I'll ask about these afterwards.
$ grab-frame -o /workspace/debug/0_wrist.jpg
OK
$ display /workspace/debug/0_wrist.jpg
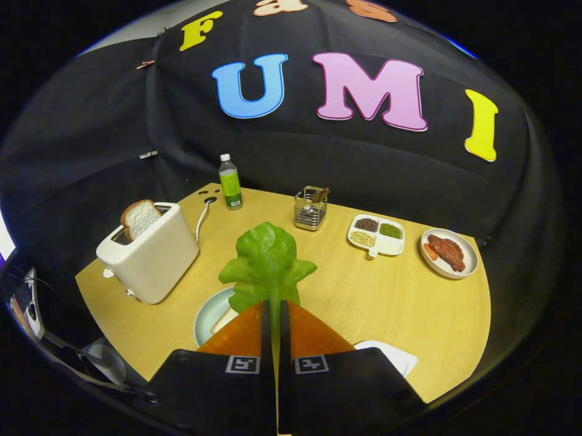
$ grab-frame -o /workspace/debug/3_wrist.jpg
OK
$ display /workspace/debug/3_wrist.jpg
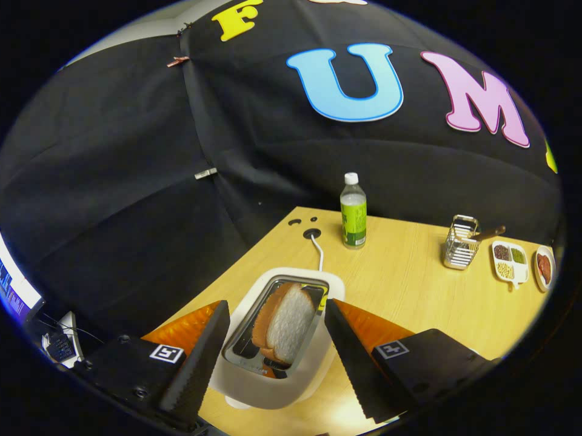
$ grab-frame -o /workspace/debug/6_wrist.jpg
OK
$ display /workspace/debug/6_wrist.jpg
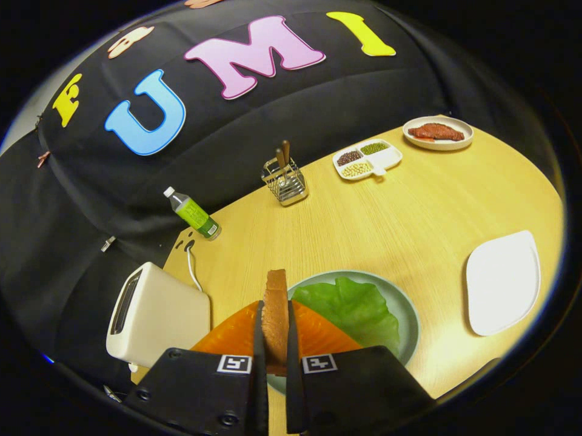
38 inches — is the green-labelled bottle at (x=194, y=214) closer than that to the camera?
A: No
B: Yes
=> B
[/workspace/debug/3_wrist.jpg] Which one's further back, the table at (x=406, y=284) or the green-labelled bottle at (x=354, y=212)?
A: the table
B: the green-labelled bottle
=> B
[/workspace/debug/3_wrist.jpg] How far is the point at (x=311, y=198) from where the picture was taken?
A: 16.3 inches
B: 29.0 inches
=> B
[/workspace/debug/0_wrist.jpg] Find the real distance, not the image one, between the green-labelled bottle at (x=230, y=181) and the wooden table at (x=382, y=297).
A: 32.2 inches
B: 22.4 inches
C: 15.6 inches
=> B
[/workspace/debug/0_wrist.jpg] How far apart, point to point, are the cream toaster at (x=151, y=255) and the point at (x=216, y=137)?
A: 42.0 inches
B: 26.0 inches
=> B
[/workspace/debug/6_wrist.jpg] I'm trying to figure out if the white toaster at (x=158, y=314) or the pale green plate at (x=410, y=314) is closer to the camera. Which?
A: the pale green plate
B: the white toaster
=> A
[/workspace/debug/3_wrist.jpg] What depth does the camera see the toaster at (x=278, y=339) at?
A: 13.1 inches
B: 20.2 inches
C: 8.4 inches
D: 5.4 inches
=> D
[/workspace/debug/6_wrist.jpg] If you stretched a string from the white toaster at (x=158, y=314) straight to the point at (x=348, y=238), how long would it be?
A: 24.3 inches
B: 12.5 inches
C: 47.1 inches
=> B
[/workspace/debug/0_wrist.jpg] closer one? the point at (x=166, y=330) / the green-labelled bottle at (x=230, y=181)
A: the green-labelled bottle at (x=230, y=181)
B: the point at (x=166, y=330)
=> B
